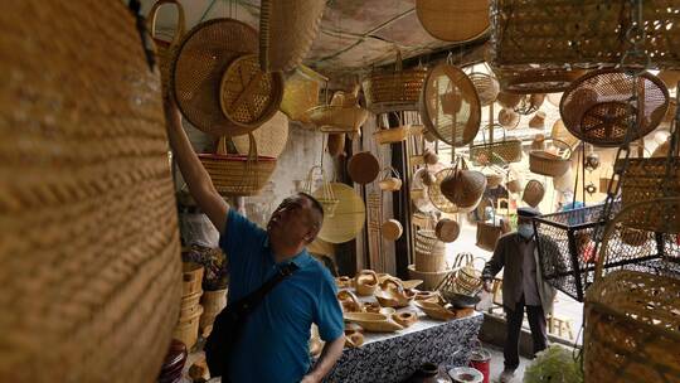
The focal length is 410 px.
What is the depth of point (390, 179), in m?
5.00
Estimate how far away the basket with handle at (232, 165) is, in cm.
197.7
